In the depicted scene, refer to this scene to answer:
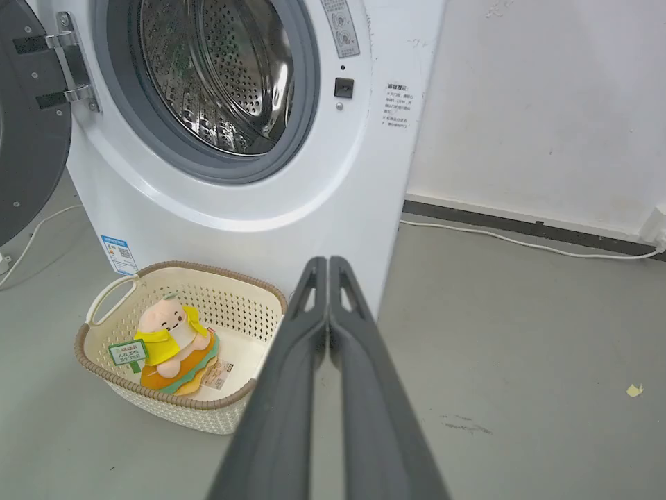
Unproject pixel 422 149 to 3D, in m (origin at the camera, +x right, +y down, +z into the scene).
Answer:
(0.247, -0.279, 0.955)

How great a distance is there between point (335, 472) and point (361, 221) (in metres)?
0.380

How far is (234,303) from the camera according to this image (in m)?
0.652

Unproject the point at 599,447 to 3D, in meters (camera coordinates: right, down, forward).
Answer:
(0.448, 0.332, 0.571)

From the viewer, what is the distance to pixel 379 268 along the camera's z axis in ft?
1.777

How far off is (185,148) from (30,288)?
579mm

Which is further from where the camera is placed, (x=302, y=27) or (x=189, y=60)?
(x=189, y=60)

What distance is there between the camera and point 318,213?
0.507 m

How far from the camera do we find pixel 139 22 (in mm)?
499

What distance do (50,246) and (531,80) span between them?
129.3cm

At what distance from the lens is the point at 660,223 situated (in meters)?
0.876

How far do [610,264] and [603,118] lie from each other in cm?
39.7

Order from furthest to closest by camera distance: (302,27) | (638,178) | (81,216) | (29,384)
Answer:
1. (81,216)
2. (638,178)
3. (29,384)
4. (302,27)

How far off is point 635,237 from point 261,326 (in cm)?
102.0

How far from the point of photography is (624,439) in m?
0.581

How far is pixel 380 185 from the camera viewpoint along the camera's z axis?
45.3 cm

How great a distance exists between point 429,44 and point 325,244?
302 mm

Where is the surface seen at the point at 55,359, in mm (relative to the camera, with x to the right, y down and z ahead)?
(-540, 213, 631)

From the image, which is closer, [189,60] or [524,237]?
[189,60]

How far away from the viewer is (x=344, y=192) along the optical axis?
475mm

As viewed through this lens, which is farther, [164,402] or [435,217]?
[435,217]

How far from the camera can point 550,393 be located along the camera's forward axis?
0.645m

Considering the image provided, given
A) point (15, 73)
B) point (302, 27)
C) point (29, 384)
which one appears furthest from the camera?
point (29, 384)
